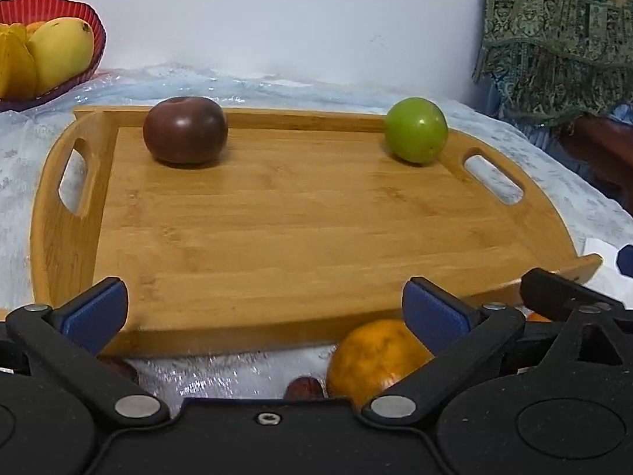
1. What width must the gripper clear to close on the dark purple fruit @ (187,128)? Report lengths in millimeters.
64 mm
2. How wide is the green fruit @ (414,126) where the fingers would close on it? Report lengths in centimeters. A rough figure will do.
6 cm
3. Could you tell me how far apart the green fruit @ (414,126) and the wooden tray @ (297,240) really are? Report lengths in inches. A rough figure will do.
6 in
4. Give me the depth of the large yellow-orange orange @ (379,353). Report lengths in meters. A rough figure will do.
0.16 m
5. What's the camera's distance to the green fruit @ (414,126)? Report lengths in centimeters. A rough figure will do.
36 cm
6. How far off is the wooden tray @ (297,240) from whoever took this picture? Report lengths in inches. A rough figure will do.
11 in
